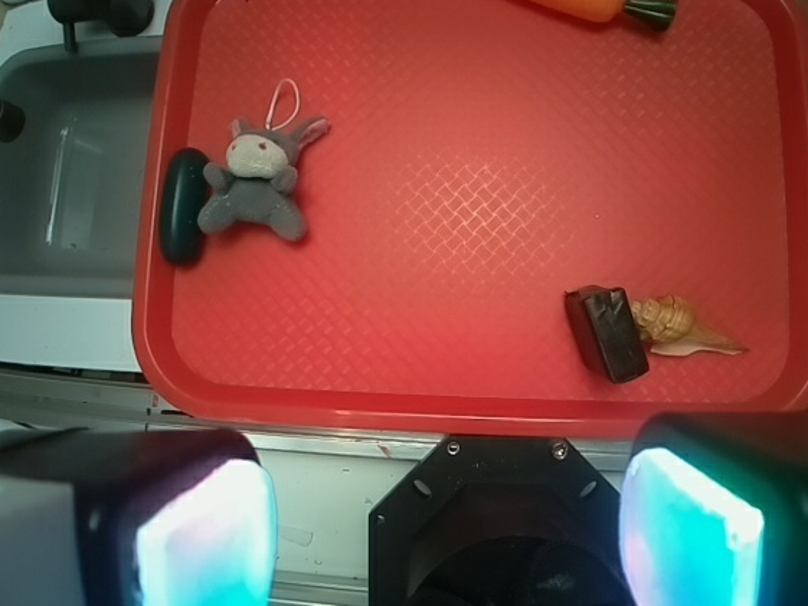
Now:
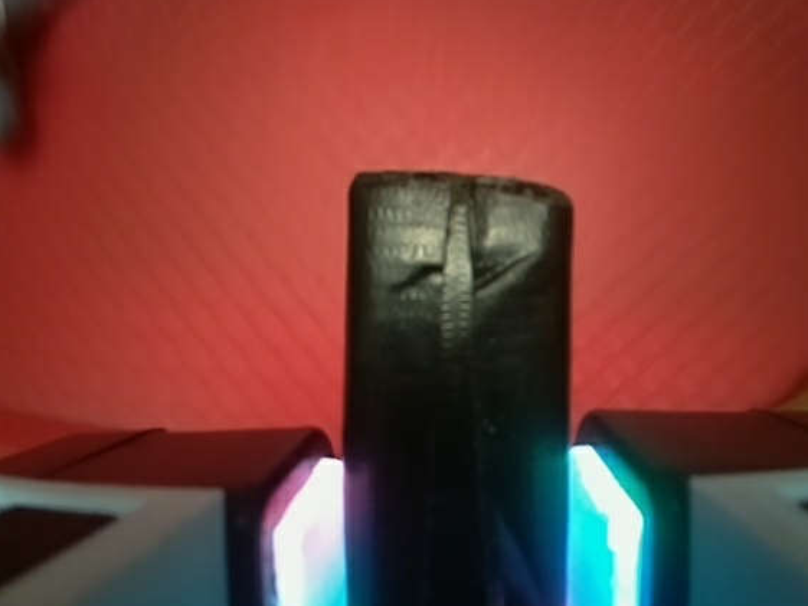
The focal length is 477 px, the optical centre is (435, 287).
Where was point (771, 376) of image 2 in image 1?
[727, 326]
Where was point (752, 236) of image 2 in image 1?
[712, 245]
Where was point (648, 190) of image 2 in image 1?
[649, 225]
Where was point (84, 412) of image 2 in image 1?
[337, 383]
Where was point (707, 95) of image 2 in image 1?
[682, 161]
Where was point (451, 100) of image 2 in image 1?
[530, 181]
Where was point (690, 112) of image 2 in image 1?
[672, 174]
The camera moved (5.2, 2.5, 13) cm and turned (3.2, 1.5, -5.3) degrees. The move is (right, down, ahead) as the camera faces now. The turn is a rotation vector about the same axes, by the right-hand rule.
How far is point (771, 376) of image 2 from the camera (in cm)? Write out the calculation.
Same point in image 1: (727, 326)
Lens distortion: too large to triangulate
Depth by eye ≈ 16.7 cm
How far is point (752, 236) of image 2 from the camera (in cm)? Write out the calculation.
Same point in image 1: (712, 245)
Lens distortion: too large to triangulate
Depth by eye ≈ 17.3 cm
